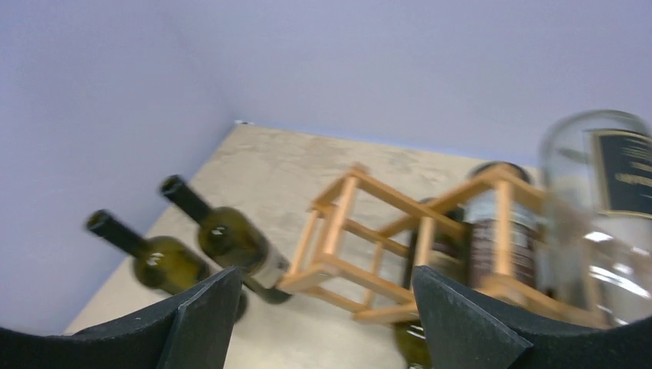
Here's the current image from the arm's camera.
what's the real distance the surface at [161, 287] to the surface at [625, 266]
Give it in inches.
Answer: 19 in
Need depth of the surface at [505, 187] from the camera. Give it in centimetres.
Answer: 30 cm
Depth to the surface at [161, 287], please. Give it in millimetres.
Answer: 436 mm
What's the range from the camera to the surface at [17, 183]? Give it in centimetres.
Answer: 60 cm
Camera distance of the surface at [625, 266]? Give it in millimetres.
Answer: 216 mm
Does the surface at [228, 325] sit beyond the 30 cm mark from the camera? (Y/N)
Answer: N
